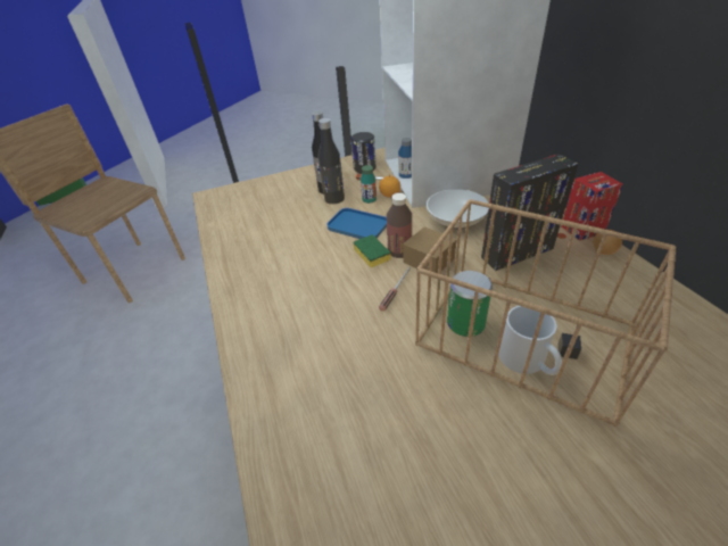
Q1. Is the bottle at (x=405, y=158) located more distant from the camera compared to the box at (x=422, y=246)? Write 1 for yes and 0 for no.
A1. 1

Q2. Measure how far pixel (x=626, y=64) and the bottle at (x=405, y=158) are from each other. Roughly is fine.
A2. Approximately 63 centimetres.

Q3. Looking at this photo, what's the depth of the mug at (x=520, y=344)? Roughly is fine.
A3. It's about 68 centimetres away.

Q4. what depth is pixel (x=82, y=30) at
Roughly is fine.
A4. Somewhere near 218 centimetres.

